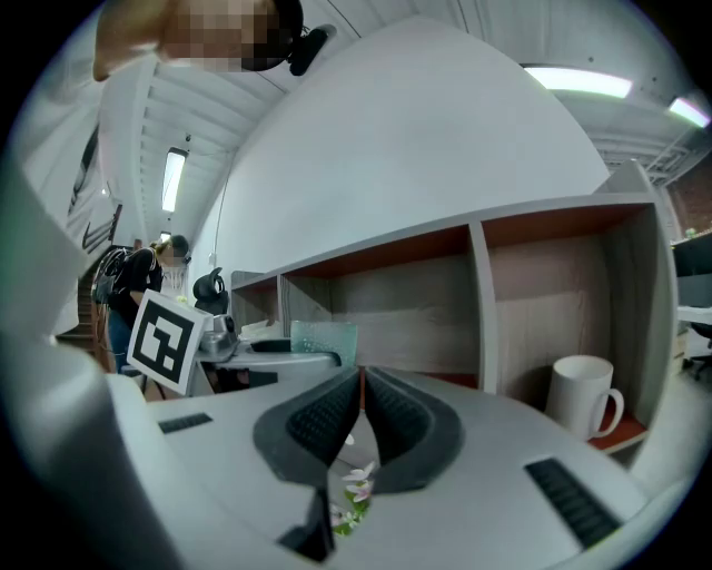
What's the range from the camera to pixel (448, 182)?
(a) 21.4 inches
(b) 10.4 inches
(b) 10.4 inches
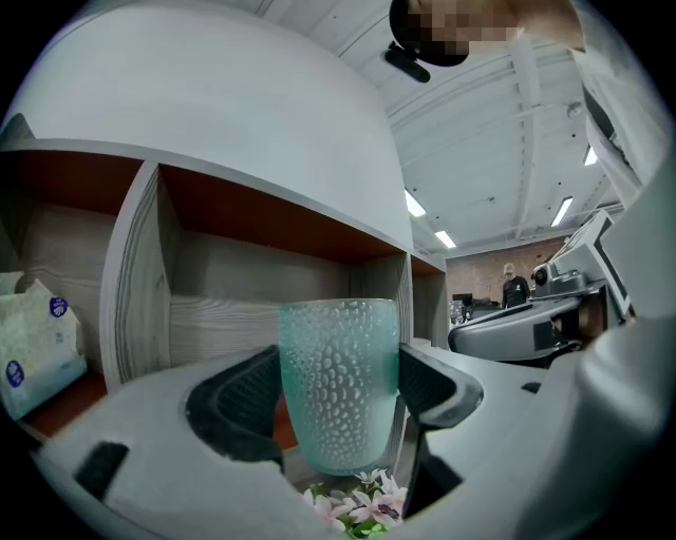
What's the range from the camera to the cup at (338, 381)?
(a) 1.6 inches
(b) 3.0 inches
(b) 3.0 inches
